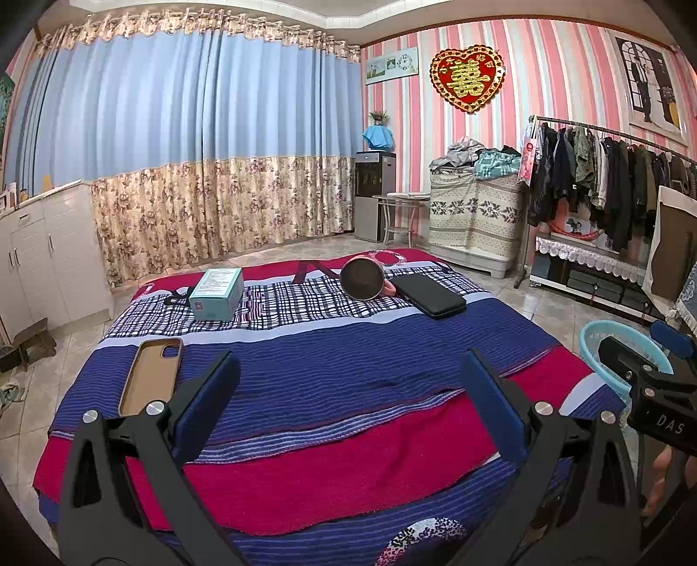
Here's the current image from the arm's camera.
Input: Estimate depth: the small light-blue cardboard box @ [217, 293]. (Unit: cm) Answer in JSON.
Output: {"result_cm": 39}
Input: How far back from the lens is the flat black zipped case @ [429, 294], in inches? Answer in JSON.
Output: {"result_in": 18}
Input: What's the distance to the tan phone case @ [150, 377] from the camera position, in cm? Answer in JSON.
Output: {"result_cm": 25}
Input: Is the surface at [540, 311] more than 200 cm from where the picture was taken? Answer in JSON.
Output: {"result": false}
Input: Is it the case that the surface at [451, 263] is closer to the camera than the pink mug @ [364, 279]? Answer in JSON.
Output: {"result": false}
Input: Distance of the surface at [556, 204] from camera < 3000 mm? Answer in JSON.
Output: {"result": true}
